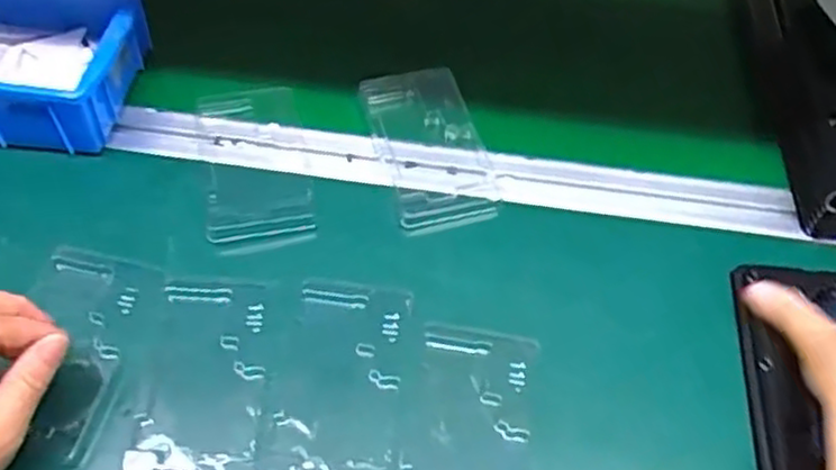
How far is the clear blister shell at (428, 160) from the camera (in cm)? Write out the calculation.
Opposite edges: (406, 73), (456, 227)
True size ≈ 11.6 cm
Apparent size = √((456 - 406)² + (227 - 73)²) = 162 px
Focal length ≈ 790 px
Distance from the camera = focal length · true size / apparent size = 790 · 11.6 / 162 = 56.6 cm
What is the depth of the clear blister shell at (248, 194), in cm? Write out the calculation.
Opposite edges: (255, 88), (255, 251)
True size ≈ 11.5 cm
Apparent size = 251 - 88 = 163 px
Distance from the camera = focal length · true size / apparent size = 790 · 11.5 / 163 = 55.7 cm
